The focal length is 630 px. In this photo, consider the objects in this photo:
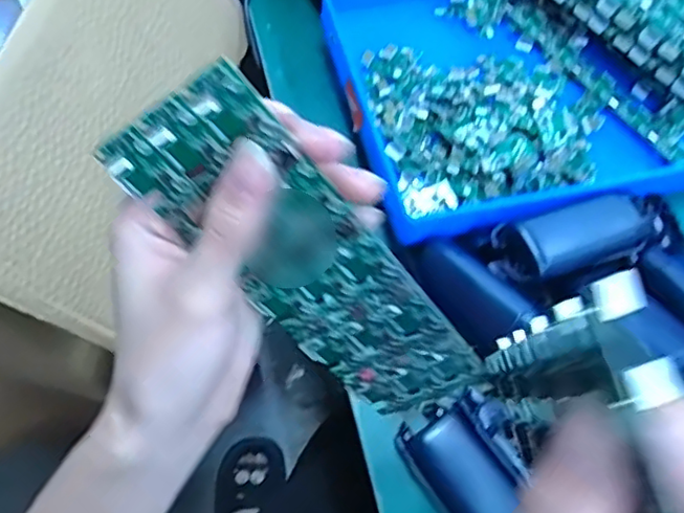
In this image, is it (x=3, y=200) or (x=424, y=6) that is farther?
(x=424, y=6)

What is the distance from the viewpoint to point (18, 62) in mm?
399

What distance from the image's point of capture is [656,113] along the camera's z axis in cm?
51.6

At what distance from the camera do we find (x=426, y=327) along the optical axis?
0.27m

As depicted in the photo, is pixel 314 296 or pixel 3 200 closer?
pixel 314 296

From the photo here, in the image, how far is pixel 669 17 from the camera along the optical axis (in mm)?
482

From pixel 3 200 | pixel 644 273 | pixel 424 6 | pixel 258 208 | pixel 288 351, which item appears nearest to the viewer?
pixel 258 208

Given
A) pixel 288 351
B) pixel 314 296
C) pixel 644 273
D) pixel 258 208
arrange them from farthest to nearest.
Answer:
pixel 288 351, pixel 644 273, pixel 314 296, pixel 258 208

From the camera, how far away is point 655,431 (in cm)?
13.0

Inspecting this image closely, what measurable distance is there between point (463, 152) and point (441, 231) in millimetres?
65

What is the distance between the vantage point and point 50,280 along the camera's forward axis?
418 mm

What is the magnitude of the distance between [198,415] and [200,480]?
963 millimetres

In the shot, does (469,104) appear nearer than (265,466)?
Yes

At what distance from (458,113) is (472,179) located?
2.05 inches

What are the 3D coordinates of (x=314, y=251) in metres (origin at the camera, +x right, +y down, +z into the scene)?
(-0.011, -0.002, 0.246)

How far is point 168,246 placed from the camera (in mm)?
227

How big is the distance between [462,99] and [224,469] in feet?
2.77

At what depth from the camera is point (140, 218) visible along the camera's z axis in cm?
22.8

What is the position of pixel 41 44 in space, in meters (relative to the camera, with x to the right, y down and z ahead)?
(-0.202, -0.142, 0.414)

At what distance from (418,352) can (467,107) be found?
25.5 cm

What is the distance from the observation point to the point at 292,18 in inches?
23.29

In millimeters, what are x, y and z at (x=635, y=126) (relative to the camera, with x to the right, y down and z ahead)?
(222, -99, 504)

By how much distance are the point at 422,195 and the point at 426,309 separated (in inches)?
8.04
